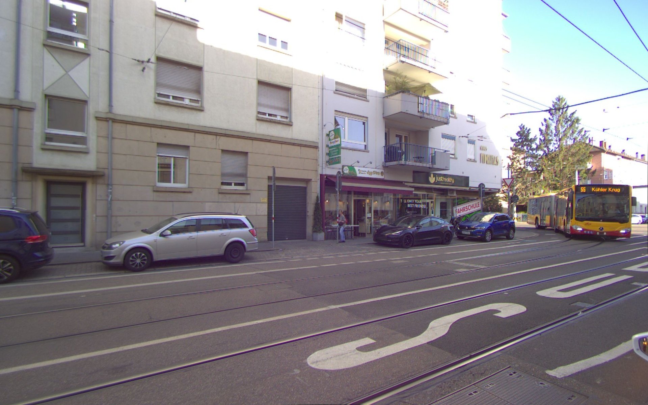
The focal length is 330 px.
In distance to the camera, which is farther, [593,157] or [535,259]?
[593,157]

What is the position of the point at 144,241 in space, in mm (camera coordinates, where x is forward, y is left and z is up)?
(9109, 4990, -961)

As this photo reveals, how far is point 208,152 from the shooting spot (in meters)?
13.9

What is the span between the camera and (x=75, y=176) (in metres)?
11.4

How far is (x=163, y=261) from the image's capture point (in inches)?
392

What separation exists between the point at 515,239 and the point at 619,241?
4.35 m

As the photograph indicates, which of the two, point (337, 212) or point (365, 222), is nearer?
point (337, 212)

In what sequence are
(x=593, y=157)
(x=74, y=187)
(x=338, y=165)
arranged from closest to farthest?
(x=74, y=187)
(x=338, y=165)
(x=593, y=157)

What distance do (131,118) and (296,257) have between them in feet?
26.0

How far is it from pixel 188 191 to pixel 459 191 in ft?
68.1

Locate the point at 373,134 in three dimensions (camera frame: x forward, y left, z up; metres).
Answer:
(19.17, -2.72, 3.89)

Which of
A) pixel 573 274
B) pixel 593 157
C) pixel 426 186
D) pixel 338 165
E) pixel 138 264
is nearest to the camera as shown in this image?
pixel 573 274

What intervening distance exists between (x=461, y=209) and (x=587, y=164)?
1732 inches

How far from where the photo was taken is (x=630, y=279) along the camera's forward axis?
7176mm

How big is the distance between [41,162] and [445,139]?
21.6 meters

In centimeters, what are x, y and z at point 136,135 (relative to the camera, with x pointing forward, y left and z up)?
(1238, 709, 247)

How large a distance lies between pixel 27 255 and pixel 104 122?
5.77 meters

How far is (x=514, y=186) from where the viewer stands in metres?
58.6

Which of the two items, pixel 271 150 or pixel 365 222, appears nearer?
pixel 271 150

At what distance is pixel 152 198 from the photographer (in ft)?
41.7

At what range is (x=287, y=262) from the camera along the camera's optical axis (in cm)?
1001

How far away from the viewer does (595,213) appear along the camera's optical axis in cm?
1788

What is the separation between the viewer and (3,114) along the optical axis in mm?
10366
